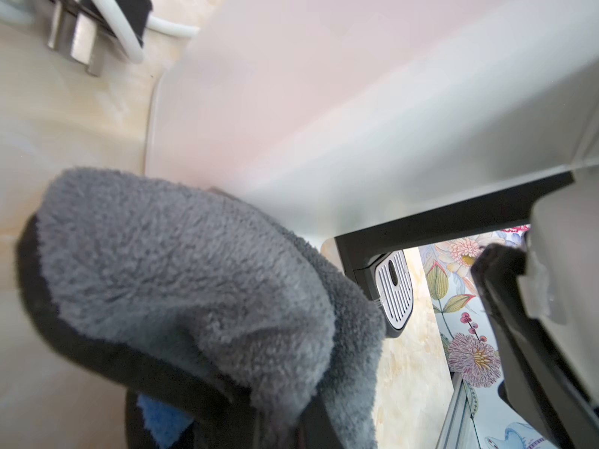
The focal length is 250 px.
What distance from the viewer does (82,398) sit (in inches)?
3.47

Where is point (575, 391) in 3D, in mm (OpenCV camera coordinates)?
(82, 47, 83)

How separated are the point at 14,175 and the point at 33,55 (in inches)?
1.98

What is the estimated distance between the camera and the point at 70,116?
0.331ft

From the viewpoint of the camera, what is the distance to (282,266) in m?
0.070

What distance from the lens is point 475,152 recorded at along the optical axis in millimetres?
76

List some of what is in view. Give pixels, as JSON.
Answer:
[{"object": "grey cloth", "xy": [175, 272]}]

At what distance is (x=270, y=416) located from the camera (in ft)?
0.217

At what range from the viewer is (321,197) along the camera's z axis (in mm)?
93

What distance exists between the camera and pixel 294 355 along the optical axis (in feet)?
0.223

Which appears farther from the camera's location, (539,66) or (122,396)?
(122,396)

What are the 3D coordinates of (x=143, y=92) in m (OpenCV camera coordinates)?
(-0.086, -0.068, 0.129)

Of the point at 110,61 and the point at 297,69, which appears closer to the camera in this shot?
the point at 297,69

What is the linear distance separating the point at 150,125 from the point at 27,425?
0.122m

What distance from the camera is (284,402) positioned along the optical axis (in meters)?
0.066

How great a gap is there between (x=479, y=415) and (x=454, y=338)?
0.133 m

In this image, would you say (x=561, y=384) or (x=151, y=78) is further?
(x=151, y=78)

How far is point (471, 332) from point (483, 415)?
0.144 m
